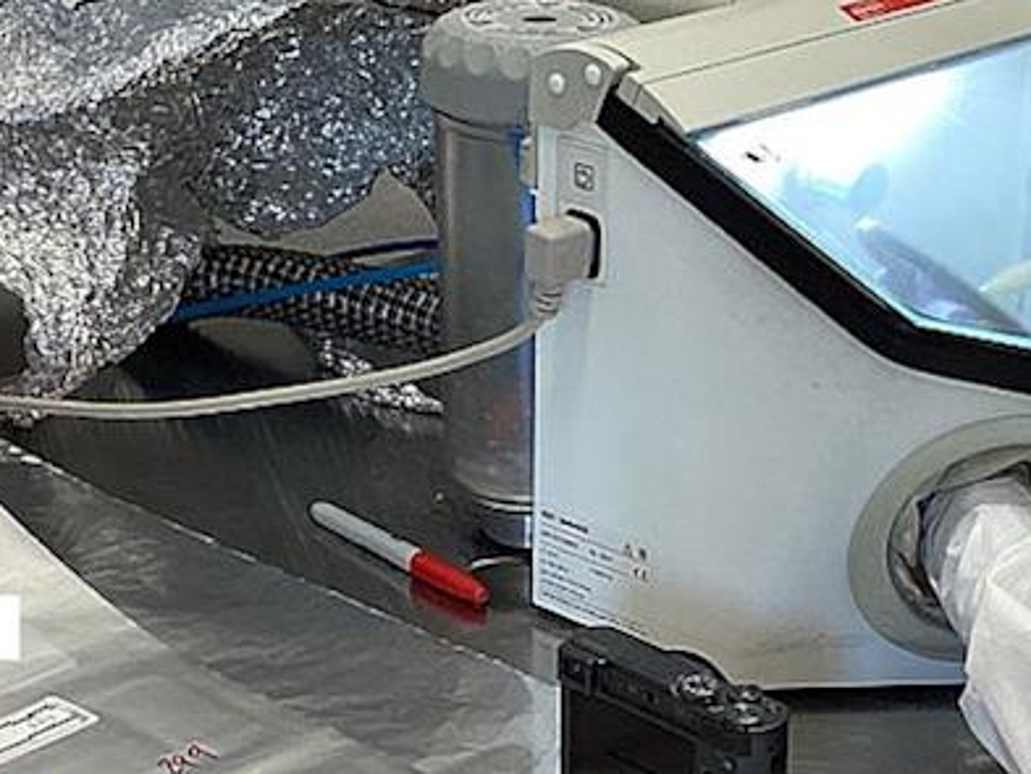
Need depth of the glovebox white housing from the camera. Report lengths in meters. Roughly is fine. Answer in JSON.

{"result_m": 2.2}

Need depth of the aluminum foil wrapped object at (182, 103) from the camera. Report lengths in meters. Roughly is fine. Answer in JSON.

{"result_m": 2.5}

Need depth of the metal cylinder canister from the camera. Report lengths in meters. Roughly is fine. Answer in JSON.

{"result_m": 2.3}

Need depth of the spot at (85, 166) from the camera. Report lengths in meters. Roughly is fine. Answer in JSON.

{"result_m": 2.5}

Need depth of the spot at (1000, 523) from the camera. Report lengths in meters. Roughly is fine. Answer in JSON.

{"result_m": 2.2}

